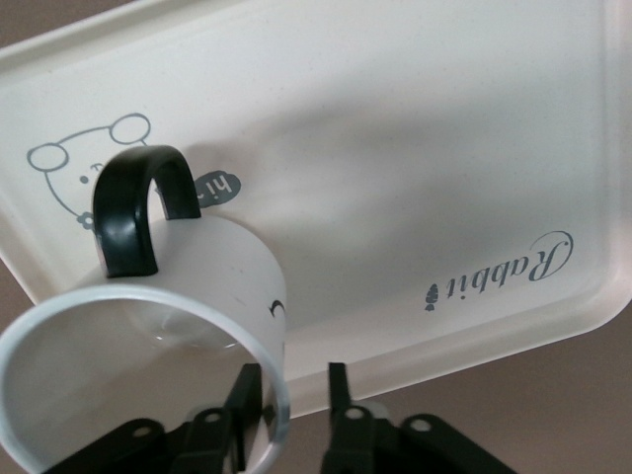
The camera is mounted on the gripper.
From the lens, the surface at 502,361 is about 0.236 m away.
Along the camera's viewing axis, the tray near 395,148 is 0.184 m out.
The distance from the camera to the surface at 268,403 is 0.141 m.
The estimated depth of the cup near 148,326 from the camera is 0.209 m.
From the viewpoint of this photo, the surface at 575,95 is 0.179 m away.
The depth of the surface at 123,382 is 0.175 m.
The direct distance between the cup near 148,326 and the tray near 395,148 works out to 0.161 m.
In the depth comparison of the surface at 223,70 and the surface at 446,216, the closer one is the surface at 223,70.
